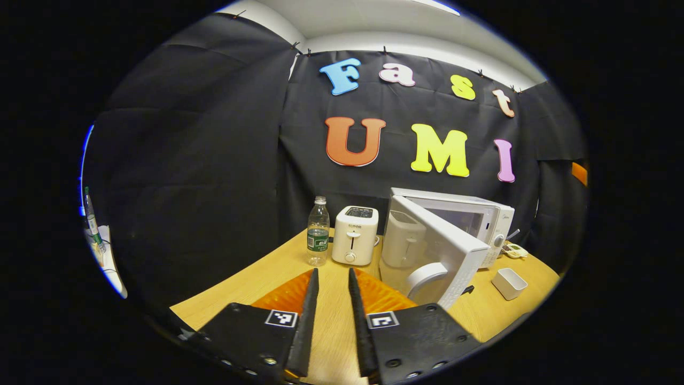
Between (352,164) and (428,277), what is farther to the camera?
(352,164)

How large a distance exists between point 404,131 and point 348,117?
0.981 ft

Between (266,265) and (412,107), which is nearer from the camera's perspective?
(266,265)

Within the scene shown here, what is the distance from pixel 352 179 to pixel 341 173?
0.209 feet

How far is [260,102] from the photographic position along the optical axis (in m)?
0.661

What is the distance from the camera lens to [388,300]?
84mm

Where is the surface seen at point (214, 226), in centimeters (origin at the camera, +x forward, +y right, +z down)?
(57.2, -53.8, 15.8)

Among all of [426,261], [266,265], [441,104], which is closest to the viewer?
[426,261]

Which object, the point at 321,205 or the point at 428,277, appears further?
the point at 321,205

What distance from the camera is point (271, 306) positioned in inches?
3.02

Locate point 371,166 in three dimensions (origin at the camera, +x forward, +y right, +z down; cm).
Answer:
(80.7, 15.3, -15.3)

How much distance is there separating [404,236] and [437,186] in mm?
592

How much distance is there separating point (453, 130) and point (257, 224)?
1.169 metres

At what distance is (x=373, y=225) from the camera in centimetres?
43.1

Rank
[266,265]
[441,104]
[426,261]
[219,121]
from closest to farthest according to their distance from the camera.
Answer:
[426,261] → [266,265] → [219,121] → [441,104]

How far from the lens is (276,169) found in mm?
807

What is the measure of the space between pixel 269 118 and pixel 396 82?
749 mm

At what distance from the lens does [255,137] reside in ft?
2.257

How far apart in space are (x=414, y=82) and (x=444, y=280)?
3.632ft

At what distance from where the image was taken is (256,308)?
0.209 feet

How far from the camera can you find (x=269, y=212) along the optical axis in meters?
0.802

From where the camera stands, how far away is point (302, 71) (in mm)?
790

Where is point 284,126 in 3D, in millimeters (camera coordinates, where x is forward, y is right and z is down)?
(813, -299, -412)
